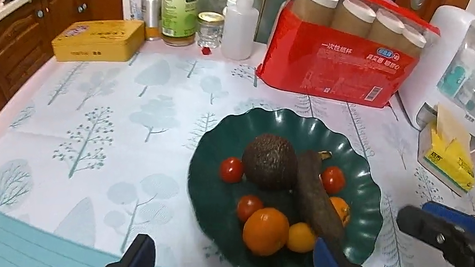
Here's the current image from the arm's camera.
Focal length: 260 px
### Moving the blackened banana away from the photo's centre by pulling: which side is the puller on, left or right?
right

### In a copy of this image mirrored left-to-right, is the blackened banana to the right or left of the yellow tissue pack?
right

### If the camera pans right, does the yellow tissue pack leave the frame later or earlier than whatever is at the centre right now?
later

